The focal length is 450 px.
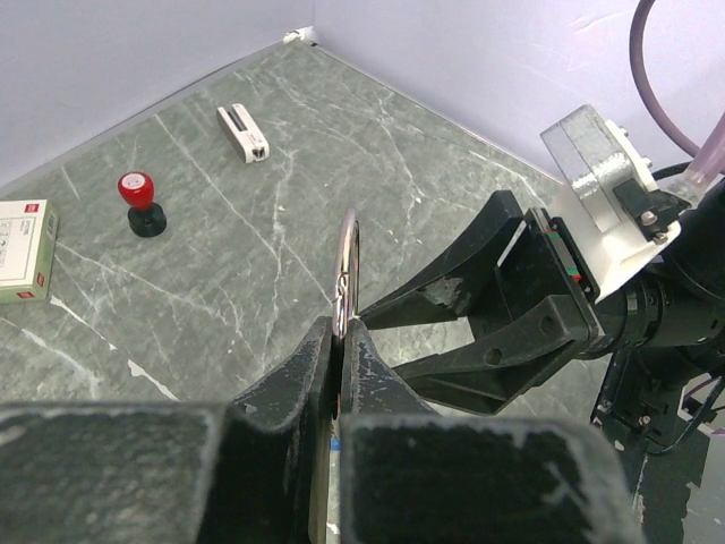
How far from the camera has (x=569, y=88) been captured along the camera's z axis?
0.67 m

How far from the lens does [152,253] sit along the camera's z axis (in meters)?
0.52

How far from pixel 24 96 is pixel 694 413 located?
0.86 m

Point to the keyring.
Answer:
[349, 255]

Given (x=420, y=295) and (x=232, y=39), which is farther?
(x=232, y=39)

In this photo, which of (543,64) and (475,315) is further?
(543,64)

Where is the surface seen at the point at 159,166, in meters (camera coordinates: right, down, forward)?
(-0.272, -0.147, 0.593)

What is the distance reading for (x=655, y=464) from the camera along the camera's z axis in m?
0.47

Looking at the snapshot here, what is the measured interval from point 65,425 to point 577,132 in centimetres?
20.1

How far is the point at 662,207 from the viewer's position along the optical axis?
6.65 inches

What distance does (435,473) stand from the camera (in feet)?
0.10

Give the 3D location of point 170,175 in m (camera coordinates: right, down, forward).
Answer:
(-0.254, -0.133, 0.587)

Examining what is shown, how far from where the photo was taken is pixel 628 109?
63.8 cm

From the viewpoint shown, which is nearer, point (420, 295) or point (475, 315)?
point (420, 295)

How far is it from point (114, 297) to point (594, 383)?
0.55m

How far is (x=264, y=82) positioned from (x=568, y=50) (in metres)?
0.47

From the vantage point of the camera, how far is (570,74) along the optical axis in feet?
2.14

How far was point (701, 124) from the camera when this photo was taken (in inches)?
23.56
